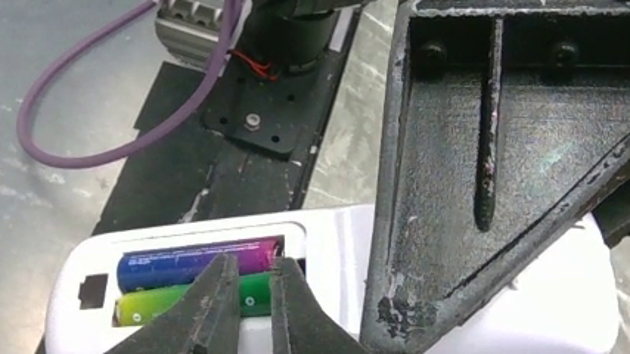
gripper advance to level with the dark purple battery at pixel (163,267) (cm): 0.8
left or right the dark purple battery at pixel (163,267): left
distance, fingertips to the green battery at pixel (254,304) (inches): 0.3
